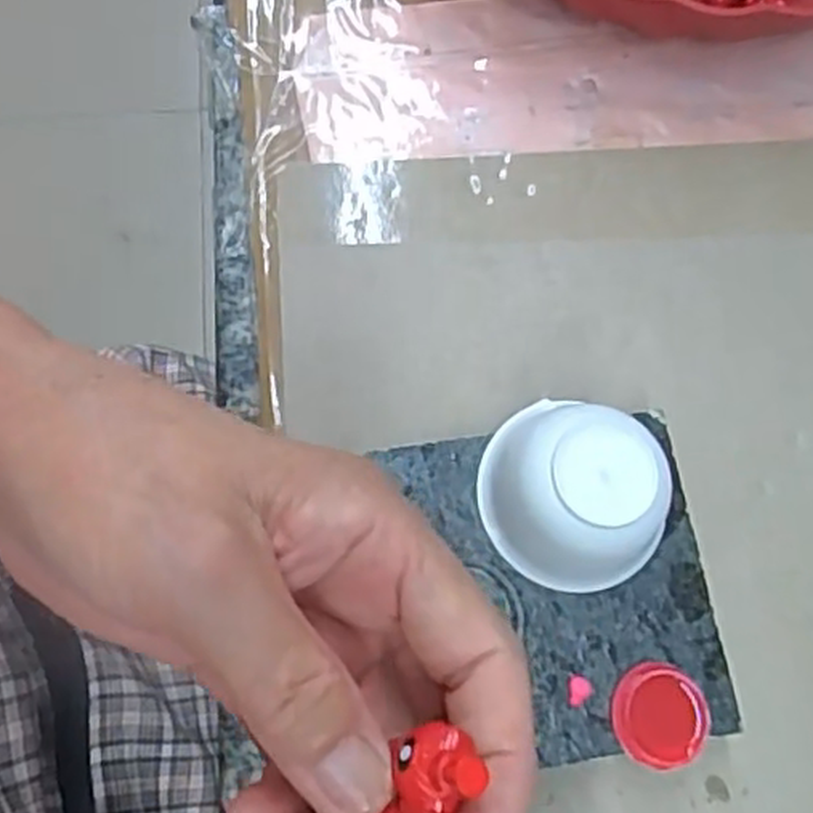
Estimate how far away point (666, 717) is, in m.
0.257
